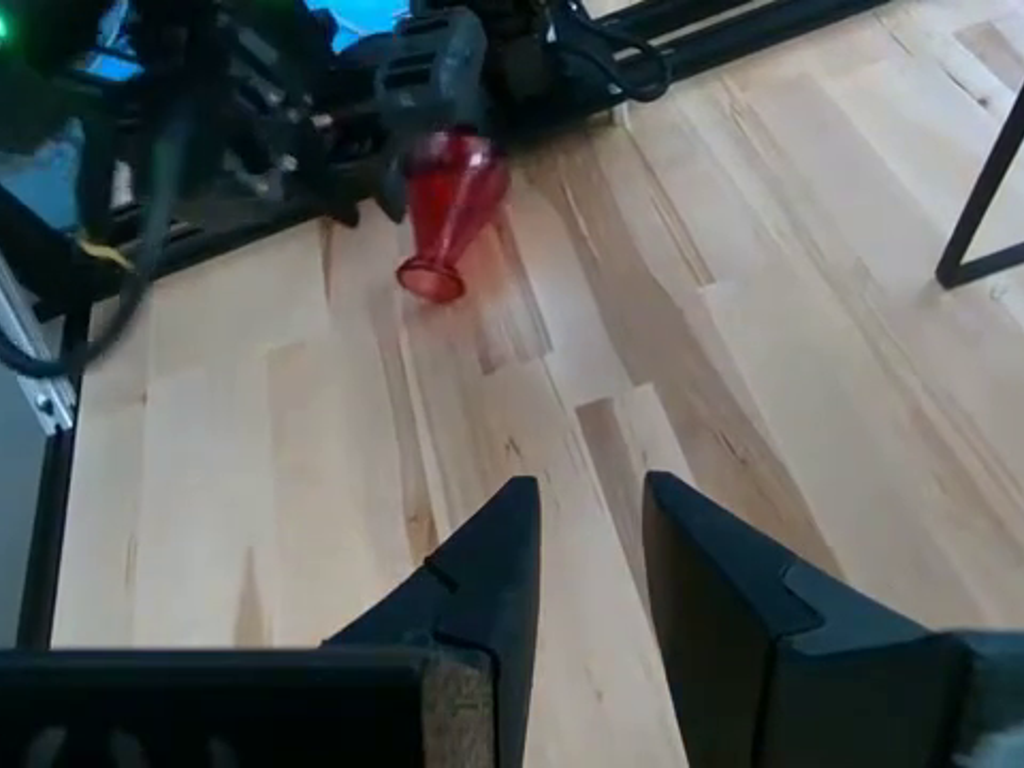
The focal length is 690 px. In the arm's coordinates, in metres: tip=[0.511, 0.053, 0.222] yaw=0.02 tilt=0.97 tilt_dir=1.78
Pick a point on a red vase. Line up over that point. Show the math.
Red vase: at (457, 171)
Spot straight below the gripper: (690, 711)
Gap right in the picture ≈ -0.089 m
Gap up in the picture ≈ 0.268 m
Picture right, in the arm's axes = (cos(yaw), sin(yaw)) = (cos(0.02), sin(0.02)) = (1.000, 0.020)
Picture up, in the arm's axes = (-sin(yaw), cos(yaw)) = (-0.020, 1.000)
Move = gap right * picture right + gap up * picture up = -0.089 * (1.000, 0.020) + 0.268 * (-0.020, 1.000) = (-0.094, 0.266) m
New position = tip + move = (0.511, 0.053) + (-0.094, 0.266) = (0.417, 0.319) m
Distance to move = sqrt((-0.094)^2 + 0.266^2) = 0.282 m
Lined up to begin with (within 0.02 m)? 0.282 >= 0.02, so no
